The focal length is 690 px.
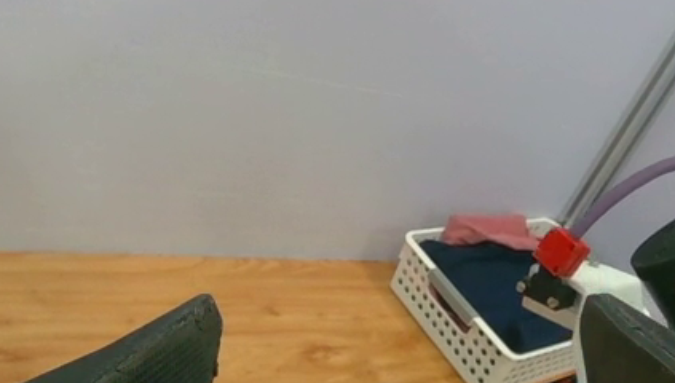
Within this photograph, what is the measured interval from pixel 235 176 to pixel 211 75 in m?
0.12

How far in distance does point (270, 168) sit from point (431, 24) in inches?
8.95

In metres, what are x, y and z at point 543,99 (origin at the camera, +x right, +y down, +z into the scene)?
(0.254, -0.113, 0.830)

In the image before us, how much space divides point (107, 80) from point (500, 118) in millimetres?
443

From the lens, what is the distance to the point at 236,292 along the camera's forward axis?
0.77 metres

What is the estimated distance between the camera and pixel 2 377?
1.927 feet

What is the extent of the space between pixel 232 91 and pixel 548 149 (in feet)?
1.42

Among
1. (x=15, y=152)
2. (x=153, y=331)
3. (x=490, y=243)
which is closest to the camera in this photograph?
(x=153, y=331)

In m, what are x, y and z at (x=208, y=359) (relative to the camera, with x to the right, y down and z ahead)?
(-0.025, 0.033, 0.136)

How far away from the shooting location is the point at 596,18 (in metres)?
0.78

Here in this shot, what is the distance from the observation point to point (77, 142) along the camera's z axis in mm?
661

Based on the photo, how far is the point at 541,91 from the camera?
32.32 inches

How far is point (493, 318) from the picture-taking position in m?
0.77

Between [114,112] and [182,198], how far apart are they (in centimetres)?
12.3

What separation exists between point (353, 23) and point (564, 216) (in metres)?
0.48

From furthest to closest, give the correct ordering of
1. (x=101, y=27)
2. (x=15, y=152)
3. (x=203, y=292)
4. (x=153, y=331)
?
(x=203, y=292) > (x=15, y=152) > (x=101, y=27) > (x=153, y=331)

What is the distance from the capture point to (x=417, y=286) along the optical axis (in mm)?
814

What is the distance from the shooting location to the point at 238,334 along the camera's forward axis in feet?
2.34

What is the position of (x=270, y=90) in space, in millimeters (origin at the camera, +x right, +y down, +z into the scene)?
(-64, -99, 695)

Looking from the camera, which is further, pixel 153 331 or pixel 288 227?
pixel 288 227

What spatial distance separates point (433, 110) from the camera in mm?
781

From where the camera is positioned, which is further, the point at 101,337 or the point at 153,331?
the point at 101,337

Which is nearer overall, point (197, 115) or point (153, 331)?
point (153, 331)
